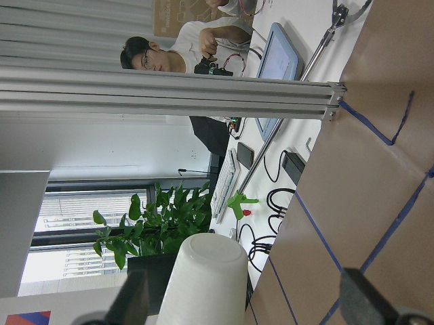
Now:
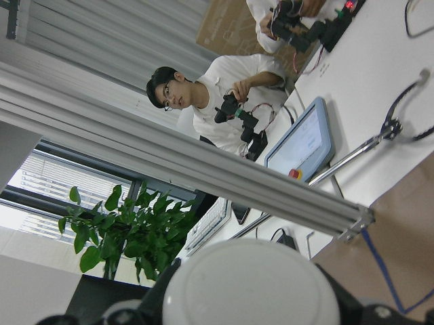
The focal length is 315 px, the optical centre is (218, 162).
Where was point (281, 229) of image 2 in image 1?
[283, 152]
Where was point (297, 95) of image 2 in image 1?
[257, 34]
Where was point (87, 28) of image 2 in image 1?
[50, 61]
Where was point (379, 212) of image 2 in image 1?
[348, 81]
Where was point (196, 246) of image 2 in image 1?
[221, 209]
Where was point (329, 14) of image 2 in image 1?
out of view
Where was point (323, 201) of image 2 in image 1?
[296, 87]
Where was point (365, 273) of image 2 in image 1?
[353, 135]
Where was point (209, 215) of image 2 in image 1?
[222, 177]
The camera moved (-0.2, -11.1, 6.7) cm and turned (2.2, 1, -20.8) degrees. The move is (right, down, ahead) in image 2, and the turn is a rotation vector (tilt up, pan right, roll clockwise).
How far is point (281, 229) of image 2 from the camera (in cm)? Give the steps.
In image 1: (283, 152)
Lens distortion: small
With the camera's turn undone = (283, 152) rotated by (-2.2, -1, 20.8) degrees = (275, 187)
Parallax in y = 187 - 229 = -42 px
Pixels from centre = 187 - 162 = 25 px
Depth = (focal length · move down - pixels from centre · move ahead) / parallax = (315 · (-11.1) - 25 · 6.7) / (-42) = (-3496.5 - 167.5) / (-42) = -3664 / (-42) = 87.2 cm
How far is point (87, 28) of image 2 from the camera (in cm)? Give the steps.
In image 1: (50, 61)
Lens distortion: small
With the camera's turn undone = (50, 61) rotated by (-2.2, -1, 20.8) degrees = (90, 20)
Parallax in y = 20 - 28 = -8 px, too small to triangulate
Depth by eye ≈ 311.3 cm
